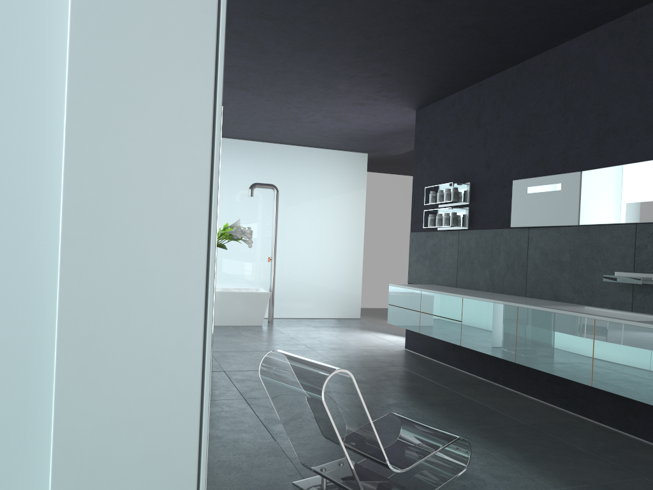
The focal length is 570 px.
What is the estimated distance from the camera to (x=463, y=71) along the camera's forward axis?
6.98 meters

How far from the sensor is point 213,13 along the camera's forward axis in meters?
1.56

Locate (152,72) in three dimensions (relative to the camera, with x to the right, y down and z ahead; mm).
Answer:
(-465, -493, 1508)

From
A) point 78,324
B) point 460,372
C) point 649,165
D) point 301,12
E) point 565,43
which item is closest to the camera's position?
point 78,324

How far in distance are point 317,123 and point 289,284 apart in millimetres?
3770

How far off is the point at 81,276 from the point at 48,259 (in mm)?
220

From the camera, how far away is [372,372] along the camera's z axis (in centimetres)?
709

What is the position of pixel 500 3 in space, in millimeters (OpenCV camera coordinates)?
(1565, -2277, 5074)

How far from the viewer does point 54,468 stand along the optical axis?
1.45 metres

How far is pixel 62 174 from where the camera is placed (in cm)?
143

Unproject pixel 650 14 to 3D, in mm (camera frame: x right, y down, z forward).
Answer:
(2827, -2122, 4939)

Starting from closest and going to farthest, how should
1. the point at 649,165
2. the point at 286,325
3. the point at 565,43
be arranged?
the point at 649,165, the point at 565,43, the point at 286,325

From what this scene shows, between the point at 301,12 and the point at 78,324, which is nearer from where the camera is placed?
the point at 78,324

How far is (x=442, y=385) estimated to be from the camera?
656cm

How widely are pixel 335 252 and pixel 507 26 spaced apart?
7597 mm

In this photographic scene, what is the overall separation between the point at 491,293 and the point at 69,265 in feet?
19.6

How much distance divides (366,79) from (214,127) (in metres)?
6.25

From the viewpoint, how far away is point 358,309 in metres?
12.9

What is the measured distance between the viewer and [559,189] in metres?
5.81

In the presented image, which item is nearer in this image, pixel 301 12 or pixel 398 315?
pixel 301 12

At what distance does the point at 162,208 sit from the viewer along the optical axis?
152 centimetres

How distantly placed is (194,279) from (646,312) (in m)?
4.53

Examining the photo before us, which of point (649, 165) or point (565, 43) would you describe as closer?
point (649, 165)
